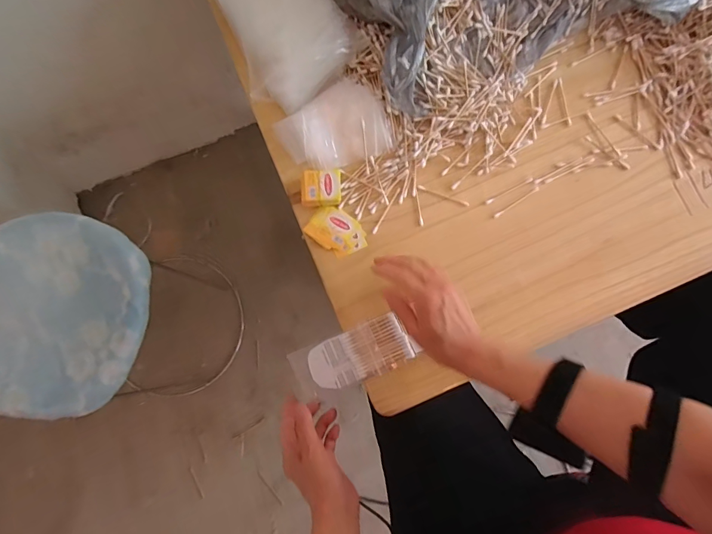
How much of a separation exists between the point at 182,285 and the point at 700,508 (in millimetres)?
960

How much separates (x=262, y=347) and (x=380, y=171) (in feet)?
2.062

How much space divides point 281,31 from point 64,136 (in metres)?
0.636

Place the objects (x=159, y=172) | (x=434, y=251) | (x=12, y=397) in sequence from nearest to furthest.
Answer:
(x=434, y=251)
(x=12, y=397)
(x=159, y=172)

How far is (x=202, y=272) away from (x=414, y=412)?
2.246 feet

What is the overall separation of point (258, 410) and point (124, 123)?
73.3 cm

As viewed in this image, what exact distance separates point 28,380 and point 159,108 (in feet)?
2.009

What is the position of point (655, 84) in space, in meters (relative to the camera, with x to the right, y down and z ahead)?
(0.396, -0.241, 0.518)

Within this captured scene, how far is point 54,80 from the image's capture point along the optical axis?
2.473ft

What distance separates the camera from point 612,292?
48.7 centimetres

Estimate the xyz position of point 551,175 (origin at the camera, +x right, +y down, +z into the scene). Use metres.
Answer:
(0.251, -0.117, 0.505)

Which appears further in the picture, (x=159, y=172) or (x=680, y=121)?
(x=159, y=172)

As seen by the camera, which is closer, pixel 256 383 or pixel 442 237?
pixel 442 237

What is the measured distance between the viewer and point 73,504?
87.1 centimetres

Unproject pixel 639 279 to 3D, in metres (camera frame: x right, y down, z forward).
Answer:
(0.352, 0.016, 0.487)

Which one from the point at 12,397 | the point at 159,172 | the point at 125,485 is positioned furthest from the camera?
the point at 159,172

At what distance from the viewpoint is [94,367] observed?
0.557 metres

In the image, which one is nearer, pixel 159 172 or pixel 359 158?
pixel 359 158

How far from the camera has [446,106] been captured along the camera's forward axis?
0.516 metres

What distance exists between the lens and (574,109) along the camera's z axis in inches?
20.60

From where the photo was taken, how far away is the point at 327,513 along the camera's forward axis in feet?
1.214

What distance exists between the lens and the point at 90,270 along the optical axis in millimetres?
582

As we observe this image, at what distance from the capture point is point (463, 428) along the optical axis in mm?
490
